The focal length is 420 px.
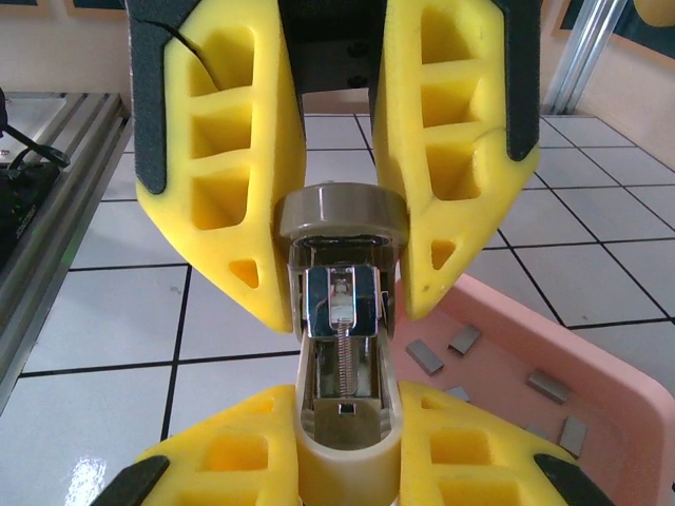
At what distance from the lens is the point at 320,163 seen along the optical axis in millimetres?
501

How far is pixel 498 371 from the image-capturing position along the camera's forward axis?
29.7 cm

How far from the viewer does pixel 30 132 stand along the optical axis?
0.506 meters

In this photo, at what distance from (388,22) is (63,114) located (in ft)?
2.039

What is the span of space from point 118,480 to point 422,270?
0.194ft

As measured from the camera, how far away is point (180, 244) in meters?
0.078

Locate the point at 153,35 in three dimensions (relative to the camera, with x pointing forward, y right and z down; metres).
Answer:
(0.075, -0.033, -0.040)

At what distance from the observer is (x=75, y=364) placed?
0.925 feet

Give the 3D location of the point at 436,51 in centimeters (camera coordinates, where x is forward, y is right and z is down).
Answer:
(8.1, 1.9, -4.0)

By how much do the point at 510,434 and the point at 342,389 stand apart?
31 millimetres

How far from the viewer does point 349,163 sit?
0.506 metres

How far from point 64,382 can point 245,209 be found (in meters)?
0.262

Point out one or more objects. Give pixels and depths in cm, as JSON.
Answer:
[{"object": "pink tray", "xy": [633, 423], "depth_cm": 26.1}]

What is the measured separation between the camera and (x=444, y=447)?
0.221 feet

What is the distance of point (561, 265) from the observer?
1.289 feet

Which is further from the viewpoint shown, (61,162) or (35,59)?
(35,59)

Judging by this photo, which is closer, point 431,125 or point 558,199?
point 431,125
